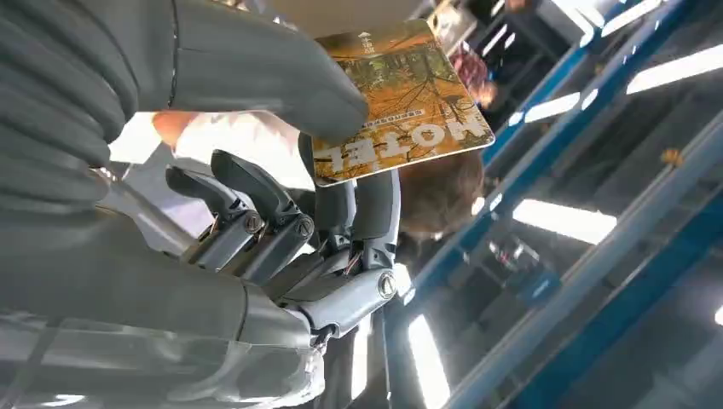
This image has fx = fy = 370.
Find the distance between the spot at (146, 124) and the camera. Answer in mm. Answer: 640 mm
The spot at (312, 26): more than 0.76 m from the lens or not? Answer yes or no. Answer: no
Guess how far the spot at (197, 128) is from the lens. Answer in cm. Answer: 63 cm
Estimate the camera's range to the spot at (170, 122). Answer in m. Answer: 0.62 m
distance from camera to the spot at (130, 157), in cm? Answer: 67 cm
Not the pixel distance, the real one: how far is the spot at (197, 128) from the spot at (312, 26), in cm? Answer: 30 cm
